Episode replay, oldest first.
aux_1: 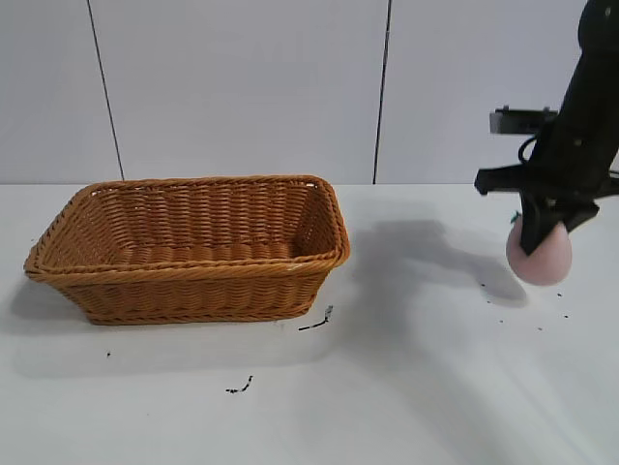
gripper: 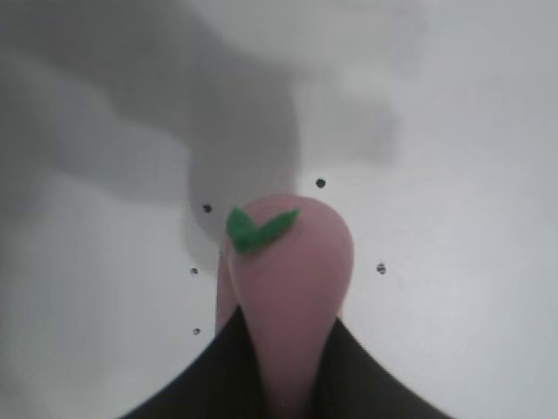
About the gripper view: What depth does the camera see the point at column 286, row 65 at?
26.0 cm
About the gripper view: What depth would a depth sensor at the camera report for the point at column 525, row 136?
25.9 cm
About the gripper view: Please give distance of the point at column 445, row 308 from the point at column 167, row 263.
17.3 cm
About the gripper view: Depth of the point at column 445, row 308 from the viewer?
27.4 cm
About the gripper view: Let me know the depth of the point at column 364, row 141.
26.4 cm
